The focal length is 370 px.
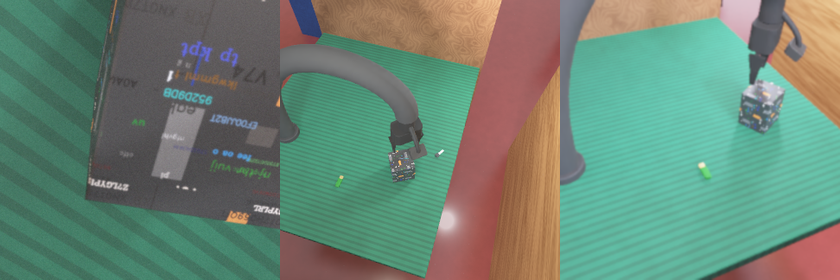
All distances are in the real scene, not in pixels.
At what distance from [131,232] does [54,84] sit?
108mm

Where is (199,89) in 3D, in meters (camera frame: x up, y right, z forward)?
(0.013, 0.015, 0.096)

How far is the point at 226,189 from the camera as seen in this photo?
111mm

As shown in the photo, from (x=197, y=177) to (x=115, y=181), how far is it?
2.4 centimetres

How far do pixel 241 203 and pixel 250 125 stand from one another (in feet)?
0.09

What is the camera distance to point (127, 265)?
25.4 cm

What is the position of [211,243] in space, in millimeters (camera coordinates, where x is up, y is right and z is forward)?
(-69, 47, 250)

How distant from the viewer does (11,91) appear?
191mm

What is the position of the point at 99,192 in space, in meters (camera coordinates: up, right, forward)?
(-0.015, -0.012, 0.109)

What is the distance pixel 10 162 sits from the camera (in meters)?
0.21

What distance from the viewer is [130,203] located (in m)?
0.11

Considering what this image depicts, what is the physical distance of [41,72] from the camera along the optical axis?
18.8 cm

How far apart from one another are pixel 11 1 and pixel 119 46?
4.22 inches

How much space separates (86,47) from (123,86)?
0.10 m

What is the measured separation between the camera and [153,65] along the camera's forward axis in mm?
92

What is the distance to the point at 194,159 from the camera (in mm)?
106

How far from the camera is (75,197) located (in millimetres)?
225
